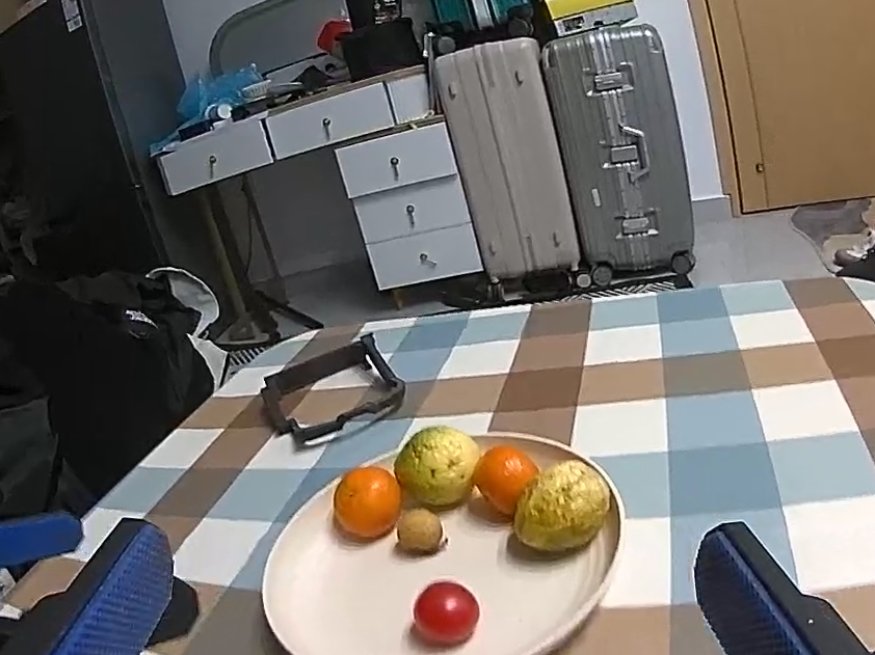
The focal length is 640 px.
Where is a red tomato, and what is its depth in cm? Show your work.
Position in the image: (444, 612)
Edge pixels: (412, 608), (478, 621)
Size in the image = √((478 − 412)² + (621 − 608)²) = 67 px
Actual size ≈ 3.3 cm
Distance = focal length × actual size / size in the image = 640 × 3.3 / 67 = 31.5 cm
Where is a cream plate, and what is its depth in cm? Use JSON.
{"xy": [333, 633], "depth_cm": 32.6}
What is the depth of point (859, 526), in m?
0.288
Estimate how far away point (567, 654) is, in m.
0.283
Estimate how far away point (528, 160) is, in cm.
185.0
